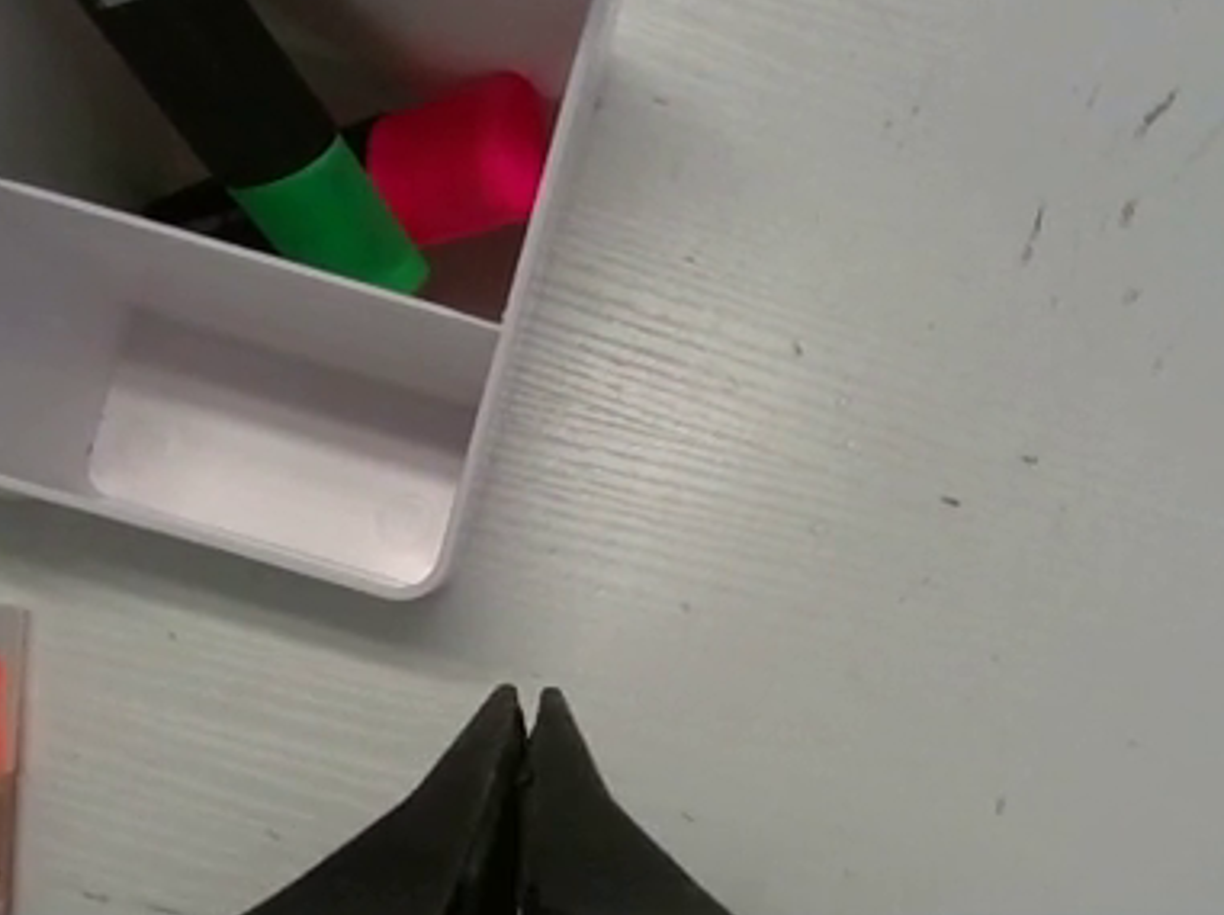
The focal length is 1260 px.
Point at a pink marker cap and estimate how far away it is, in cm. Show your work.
Position in the image: (454, 158)
Edges: (440, 97), (495, 230)
Apparent size = √((495 − 440)² + (230 − 97)²) = 144 px
Actual size ≈ 2.8 cm
Depth = focal length × actual size ÷ apparent size = 1260 × 2.8 ÷ 144 = 24.5 cm
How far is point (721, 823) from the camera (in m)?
0.299
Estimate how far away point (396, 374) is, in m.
0.278
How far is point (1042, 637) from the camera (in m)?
0.304
